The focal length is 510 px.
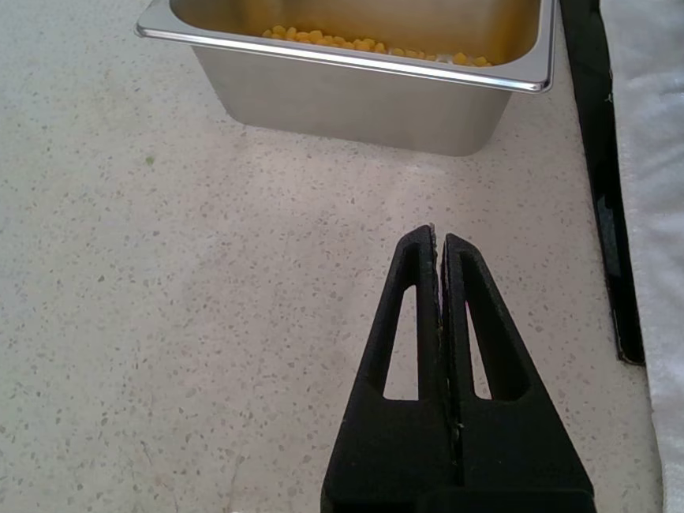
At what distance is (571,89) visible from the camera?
42.9cm

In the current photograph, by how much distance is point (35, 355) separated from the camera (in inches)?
12.32

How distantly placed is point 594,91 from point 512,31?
10.2cm

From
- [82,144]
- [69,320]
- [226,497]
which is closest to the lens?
[226,497]

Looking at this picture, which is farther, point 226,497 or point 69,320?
point 69,320

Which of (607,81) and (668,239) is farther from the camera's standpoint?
(607,81)

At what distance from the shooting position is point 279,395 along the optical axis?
0.952 ft

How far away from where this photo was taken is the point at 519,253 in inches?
13.28

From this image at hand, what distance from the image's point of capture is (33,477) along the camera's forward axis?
27.5 cm

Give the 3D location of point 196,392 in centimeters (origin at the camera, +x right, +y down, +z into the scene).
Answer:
(-8.2, 7.7, 29.4)

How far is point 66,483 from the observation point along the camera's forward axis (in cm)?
27.2

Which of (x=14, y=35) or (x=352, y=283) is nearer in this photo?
(x=352, y=283)

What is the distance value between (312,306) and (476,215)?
133 mm

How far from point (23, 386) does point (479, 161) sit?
33.1 cm

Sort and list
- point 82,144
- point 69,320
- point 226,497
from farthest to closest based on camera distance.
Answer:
point 82,144
point 69,320
point 226,497

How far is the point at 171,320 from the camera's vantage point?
1.047 feet

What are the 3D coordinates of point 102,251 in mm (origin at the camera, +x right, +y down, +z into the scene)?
(-156, -3, 349)

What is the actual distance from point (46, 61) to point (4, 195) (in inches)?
5.73

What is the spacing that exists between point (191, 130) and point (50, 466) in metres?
0.247

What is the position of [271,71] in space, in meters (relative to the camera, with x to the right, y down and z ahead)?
(-0.044, -0.118, 0.335)

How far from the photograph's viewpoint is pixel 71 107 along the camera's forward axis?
0.426 metres

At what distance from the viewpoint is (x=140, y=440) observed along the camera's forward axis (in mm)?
282

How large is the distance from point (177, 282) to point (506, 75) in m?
0.236
